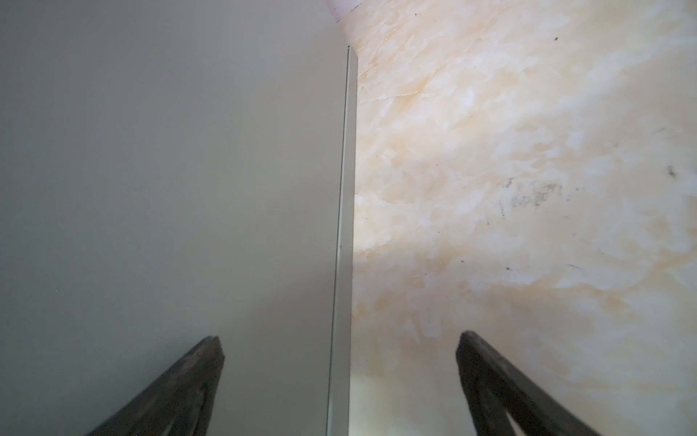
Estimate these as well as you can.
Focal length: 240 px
Query: Range to the point at column 570, row 45 (centimeters)? Round it. Digits only.
Result: 18
Query: Which one's further back, the point at column 448, row 139 or the point at column 191, row 135?
Result: point at column 448, row 139
Query: Check if the point at column 436, row 166 is closer to camera than the point at column 425, row 410.
Result: no
